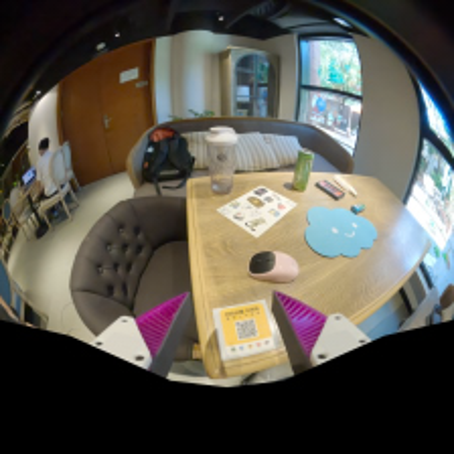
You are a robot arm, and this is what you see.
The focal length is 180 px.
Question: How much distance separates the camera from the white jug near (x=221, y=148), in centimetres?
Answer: 46.4 centimetres

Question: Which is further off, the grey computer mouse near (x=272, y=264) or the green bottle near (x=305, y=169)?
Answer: the green bottle

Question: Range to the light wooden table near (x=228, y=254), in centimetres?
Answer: 39.9 centimetres

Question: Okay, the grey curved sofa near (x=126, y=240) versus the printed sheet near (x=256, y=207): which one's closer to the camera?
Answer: the printed sheet

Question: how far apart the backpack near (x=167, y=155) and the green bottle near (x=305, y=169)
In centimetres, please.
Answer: 98.6 centimetres

